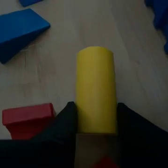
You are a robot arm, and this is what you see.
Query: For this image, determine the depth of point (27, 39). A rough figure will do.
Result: Its depth is about 5 in.
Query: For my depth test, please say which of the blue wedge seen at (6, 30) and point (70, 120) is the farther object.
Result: It's the blue wedge seen at (6, 30).
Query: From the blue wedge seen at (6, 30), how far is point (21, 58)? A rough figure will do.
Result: Roughly 1 in.
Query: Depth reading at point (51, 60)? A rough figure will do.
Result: Around 5 in.
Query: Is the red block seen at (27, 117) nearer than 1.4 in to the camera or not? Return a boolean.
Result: false
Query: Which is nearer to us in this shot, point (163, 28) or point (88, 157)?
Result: Closer: point (88, 157)
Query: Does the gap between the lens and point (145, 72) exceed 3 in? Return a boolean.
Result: true
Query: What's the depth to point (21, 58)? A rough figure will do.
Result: It's about 5 in away.
